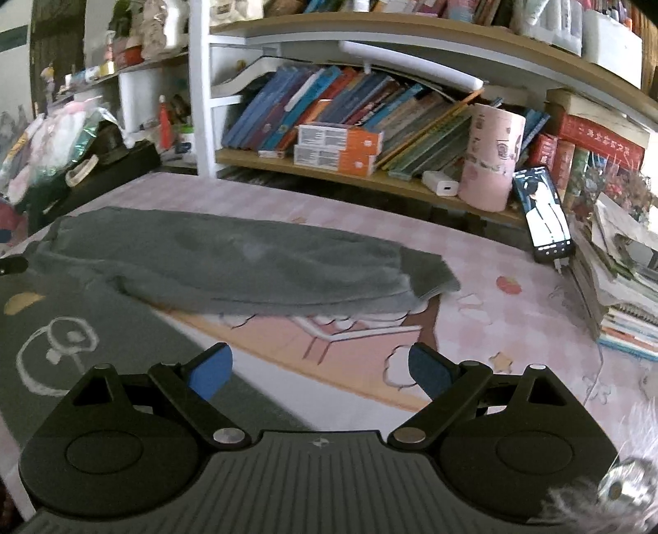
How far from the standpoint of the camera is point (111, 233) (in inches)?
15.22

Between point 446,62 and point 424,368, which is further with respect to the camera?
point 446,62

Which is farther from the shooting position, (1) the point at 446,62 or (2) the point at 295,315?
(1) the point at 446,62

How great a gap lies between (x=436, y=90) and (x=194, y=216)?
441 mm

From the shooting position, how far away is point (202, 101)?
1.714ft

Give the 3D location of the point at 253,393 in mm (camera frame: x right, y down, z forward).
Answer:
(-49, 91, 217)

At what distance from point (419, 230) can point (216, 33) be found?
1.799 feet

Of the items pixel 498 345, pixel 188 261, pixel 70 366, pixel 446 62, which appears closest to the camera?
pixel 70 366

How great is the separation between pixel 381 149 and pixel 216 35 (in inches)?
16.59

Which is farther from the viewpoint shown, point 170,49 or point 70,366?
point 170,49

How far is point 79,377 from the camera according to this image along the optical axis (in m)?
0.196

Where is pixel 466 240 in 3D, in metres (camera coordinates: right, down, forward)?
(0.225, -0.050, 0.428)

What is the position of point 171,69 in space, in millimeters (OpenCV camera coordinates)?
(-504, -703, 798)

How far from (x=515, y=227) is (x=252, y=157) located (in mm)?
537

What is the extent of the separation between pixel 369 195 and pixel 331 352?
0.405 metres

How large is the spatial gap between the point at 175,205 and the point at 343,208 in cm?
29.6

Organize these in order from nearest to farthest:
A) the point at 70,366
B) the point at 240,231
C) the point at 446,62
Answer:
the point at 70,366, the point at 240,231, the point at 446,62

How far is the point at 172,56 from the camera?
0.547m

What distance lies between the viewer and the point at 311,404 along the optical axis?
0.213 m

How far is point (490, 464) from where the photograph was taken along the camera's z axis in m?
0.043

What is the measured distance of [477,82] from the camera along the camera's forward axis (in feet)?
1.054

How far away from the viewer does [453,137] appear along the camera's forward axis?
0.461 metres

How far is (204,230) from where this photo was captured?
1.270ft
